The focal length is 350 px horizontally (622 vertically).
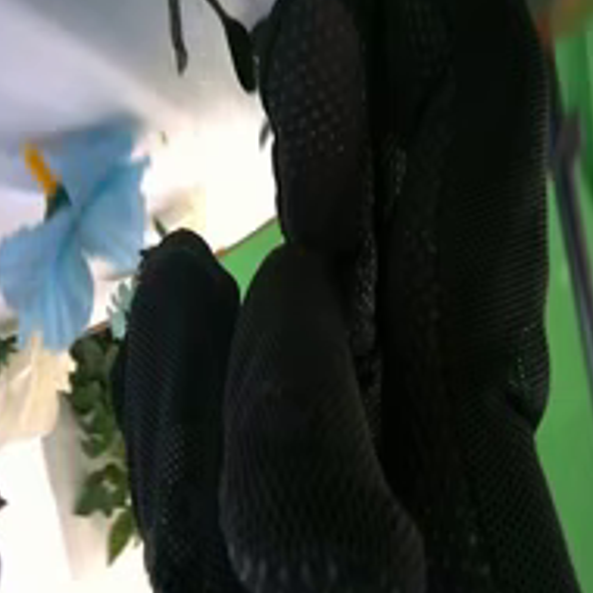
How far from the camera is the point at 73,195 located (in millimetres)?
103

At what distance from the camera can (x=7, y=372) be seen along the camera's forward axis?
20.5 centimetres

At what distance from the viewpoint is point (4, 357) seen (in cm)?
20.9

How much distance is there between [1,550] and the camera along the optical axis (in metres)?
2.511

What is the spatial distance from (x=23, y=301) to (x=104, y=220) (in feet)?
0.075

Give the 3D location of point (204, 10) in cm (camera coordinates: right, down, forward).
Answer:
(-2.2, -3.9, 8.5)

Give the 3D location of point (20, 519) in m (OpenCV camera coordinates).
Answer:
(-1.906, 0.865, 2.512)

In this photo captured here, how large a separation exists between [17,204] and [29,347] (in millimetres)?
111

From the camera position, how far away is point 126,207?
4.15 inches

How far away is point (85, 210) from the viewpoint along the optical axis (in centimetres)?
10.3

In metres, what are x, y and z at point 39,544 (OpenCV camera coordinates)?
(-1.789, 0.969, 2.527)

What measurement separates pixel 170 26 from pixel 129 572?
3.369m

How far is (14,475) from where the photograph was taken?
250.3 cm

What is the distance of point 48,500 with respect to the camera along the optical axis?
2531 millimetres

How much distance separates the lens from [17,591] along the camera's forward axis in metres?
2.523
